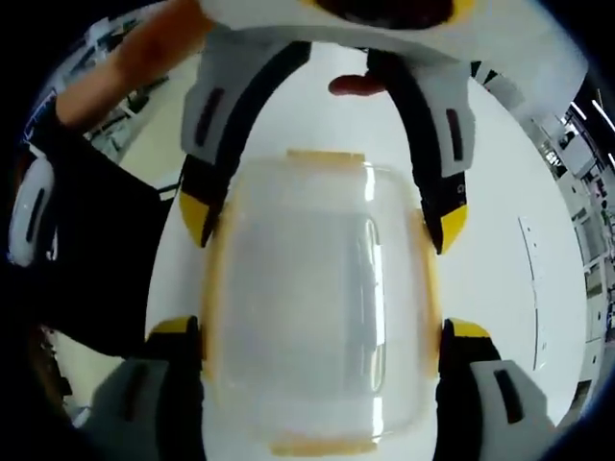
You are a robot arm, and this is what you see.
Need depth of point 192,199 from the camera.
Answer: 9.1 cm.
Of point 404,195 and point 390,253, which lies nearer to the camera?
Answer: Point 390,253.
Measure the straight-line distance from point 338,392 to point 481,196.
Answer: 34.0 cm.
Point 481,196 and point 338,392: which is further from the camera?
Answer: Point 481,196.
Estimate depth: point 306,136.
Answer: 27.0 cm.
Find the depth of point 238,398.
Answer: 13.1 cm.
